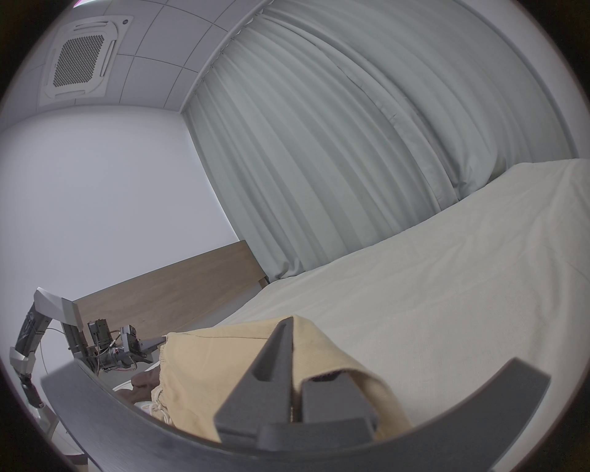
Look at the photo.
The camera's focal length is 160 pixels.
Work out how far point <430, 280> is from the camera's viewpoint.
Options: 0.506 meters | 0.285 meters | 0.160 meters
0.285 meters
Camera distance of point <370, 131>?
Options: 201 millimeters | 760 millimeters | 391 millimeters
760 millimeters
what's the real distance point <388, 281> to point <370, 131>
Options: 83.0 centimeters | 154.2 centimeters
83.0 centimeters
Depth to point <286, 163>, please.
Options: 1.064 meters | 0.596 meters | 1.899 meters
1.064 meters
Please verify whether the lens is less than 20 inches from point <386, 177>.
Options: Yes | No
No
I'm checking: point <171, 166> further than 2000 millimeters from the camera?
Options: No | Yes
No
